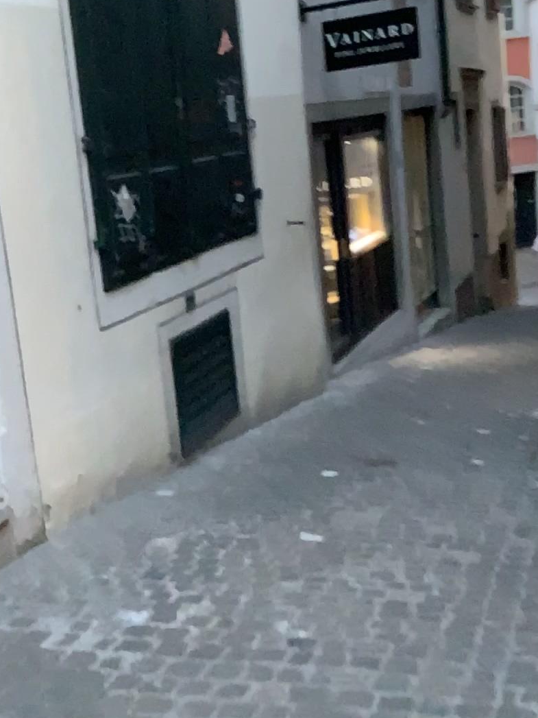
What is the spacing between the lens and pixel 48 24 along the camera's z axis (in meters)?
4.51

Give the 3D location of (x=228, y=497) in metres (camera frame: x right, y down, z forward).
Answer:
(-0.18, 0.62, 4.93)

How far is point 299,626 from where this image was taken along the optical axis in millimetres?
3417

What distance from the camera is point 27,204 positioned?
4339 mm

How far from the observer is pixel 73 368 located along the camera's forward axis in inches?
181

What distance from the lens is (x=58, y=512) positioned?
451 cm

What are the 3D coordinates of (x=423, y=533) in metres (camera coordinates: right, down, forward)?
(0.59, 0.67, 4.32)

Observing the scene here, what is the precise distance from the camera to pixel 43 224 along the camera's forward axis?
4.43 meters

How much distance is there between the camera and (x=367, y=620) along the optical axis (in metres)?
3.44

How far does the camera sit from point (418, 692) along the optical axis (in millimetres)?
2909

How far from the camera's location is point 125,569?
13.1ft
